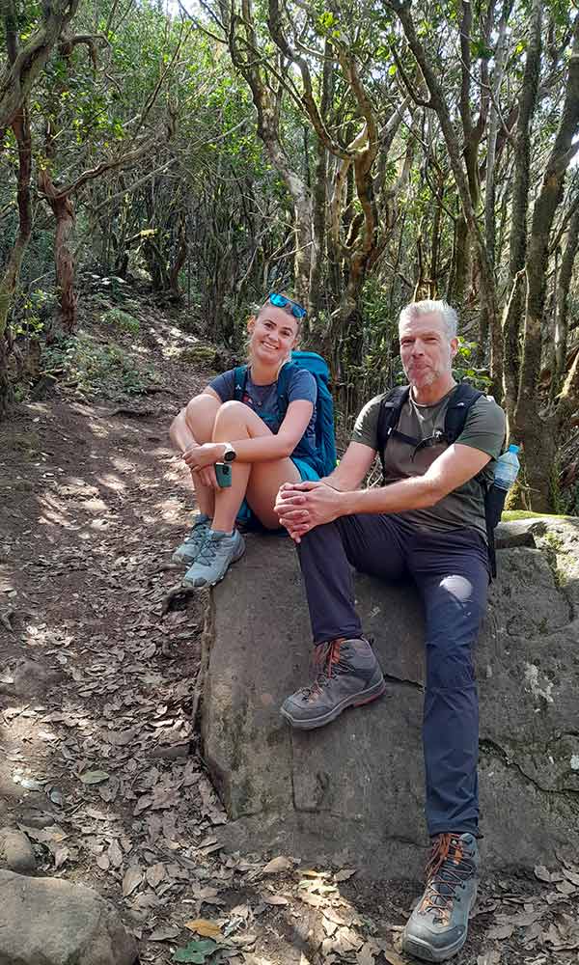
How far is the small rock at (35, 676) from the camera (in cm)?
399.8
